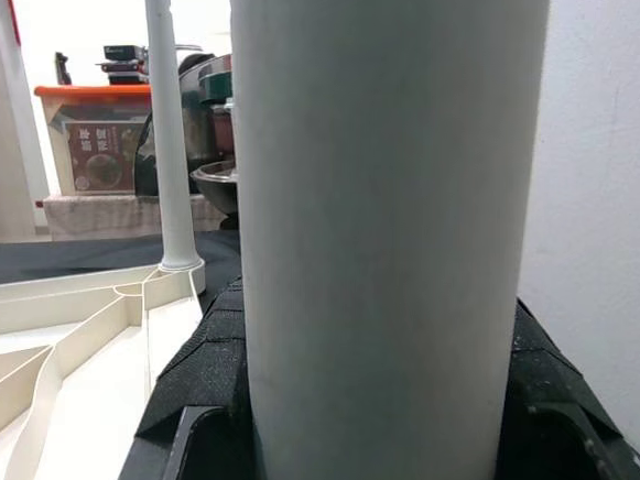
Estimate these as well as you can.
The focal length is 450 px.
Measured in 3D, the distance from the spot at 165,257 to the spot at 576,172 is 0.444 m.
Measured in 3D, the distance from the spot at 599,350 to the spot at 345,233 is 0.422 m.
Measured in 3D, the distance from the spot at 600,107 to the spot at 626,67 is 0.035 m.
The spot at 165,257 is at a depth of 0.527 m.
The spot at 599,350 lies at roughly 0.387 m from the camera.
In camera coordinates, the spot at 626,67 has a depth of 0.342 m.
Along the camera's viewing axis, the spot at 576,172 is 0.398 m out.
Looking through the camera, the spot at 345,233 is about 0.055 m away.
